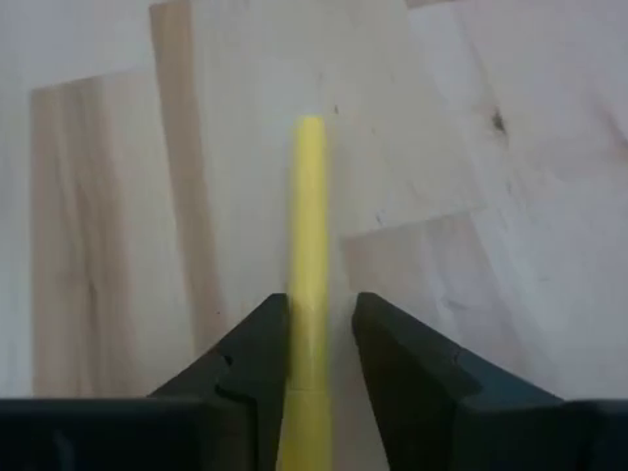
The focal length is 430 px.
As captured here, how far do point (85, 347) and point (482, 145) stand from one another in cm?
12.4

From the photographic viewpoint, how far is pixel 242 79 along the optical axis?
0.447 ft

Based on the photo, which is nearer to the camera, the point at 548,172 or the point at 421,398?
the point at 421,398

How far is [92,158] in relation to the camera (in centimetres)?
12.7

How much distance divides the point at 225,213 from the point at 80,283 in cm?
4.5

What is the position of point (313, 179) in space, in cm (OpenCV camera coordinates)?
(0.0, -1.5, 11.9)

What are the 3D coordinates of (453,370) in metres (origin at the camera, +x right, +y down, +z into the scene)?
(0.022, 0.021, 0.068)

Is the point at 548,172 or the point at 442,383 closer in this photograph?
the point at 442,383

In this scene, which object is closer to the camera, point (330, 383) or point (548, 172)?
point (330, 383)

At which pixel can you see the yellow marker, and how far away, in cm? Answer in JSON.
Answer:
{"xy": [309, 229], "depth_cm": 11.4}

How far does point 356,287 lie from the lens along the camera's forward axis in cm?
11.4

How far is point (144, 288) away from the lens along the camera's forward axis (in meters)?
0.113

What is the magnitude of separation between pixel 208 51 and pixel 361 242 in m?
0.082

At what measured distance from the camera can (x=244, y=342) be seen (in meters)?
0.076

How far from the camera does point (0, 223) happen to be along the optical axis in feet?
0.393

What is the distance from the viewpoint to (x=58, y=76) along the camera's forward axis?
13.7cm

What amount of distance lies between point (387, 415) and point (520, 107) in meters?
0.099

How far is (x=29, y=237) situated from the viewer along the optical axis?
118 mm
